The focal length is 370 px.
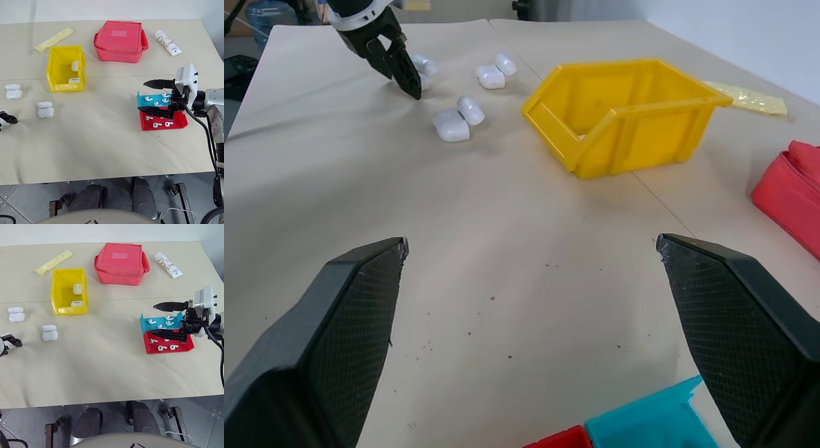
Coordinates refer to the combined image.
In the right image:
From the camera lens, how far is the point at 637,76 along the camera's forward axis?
0.456 m

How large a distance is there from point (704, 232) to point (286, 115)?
1.571 ft

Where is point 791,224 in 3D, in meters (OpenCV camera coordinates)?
(0.258, 0.002, 0.344)

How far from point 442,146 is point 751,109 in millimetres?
465

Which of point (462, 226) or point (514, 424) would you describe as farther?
point (462, 226)

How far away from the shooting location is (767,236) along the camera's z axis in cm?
34.3

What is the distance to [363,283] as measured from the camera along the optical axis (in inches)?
2.92

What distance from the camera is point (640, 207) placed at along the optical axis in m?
0.360

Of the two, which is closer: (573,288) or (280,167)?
(573,288)

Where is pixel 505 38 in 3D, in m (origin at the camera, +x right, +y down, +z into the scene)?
(-0.018, -0.356, 0.718)

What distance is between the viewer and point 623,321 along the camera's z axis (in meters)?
0.262

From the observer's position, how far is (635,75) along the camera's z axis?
0.453 m

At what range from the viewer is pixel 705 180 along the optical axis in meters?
0.406

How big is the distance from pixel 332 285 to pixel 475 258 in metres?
0.229

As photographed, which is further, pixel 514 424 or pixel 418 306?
pixel 418 306

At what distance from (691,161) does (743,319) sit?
1.344 feet

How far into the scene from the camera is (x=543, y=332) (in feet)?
0.827
